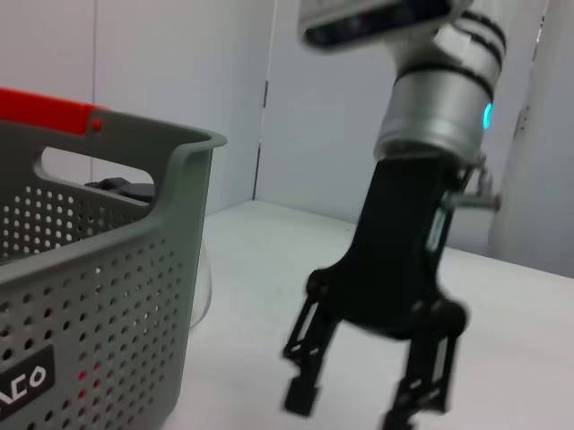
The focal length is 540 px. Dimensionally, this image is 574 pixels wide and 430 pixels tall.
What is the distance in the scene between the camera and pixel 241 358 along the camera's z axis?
45.4cm

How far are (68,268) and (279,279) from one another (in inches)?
15.95

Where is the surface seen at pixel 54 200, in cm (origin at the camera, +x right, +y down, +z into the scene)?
(-17.5, -1.4, 42.6)

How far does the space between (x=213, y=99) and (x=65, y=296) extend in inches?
22.96

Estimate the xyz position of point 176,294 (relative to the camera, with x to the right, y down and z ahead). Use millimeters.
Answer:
(-63, 46, 329)

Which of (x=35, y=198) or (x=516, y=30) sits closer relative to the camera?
(x=35, y=198)

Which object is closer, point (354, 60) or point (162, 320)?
point (162, 320)

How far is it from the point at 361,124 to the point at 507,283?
0.327m

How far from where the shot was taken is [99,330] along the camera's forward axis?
0.265 m

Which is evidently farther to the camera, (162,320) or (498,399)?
(498,399)

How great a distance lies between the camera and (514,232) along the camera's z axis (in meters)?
0.830

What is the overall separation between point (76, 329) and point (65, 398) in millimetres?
33

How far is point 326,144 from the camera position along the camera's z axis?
0.900m

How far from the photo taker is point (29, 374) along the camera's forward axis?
227 mm

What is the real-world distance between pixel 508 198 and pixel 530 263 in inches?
4.17

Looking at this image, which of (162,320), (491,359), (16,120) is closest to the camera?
(162,320)

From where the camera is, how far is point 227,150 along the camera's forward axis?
0.852 metres

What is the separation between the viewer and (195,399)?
0.394 meters

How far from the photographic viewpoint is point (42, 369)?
0.767 feet

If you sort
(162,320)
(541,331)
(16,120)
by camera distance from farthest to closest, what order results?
(541,331), (16,120), (162,320)

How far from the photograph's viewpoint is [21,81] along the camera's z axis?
1.628 ft

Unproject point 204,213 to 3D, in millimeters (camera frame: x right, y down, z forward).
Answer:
(-48, -3, 341)

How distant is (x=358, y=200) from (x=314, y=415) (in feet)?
1.782
